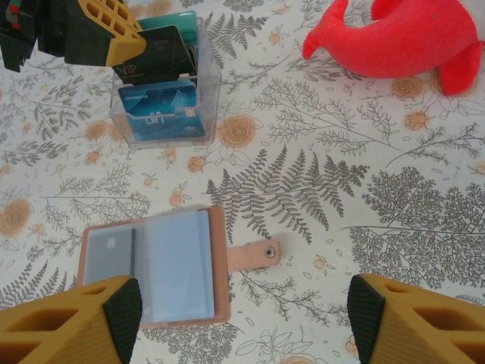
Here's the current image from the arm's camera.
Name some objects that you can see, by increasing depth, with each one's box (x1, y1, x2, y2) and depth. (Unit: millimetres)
red plush toy: [302, 0, 485, 96], 253 mm
black VIP card: [113, 26, 196, 85], 298 mm
blue card: [118, 80, 205, 141], 317 mm
clear plastic card holder: [109, 18, 221, 149], 317 mm

